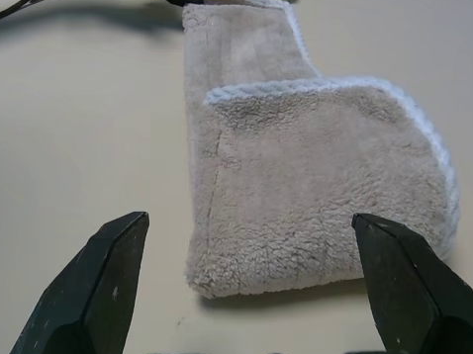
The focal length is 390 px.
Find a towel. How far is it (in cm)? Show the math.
Pixel: (298, 150)
Edge pixels: (188, 137), (439, 134)
Apparent size = sqrt((439 - 188)**2 + (137 - 134)**2) = 251 px
Actual size ~ 13.6 cm
Distance from the camera = focal length * actual size / apparent size = 390 * 13.6 / 251 = 21.1 cm
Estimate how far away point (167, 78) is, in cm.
32.8
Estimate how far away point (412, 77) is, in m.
0.345
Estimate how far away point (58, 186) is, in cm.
23.9
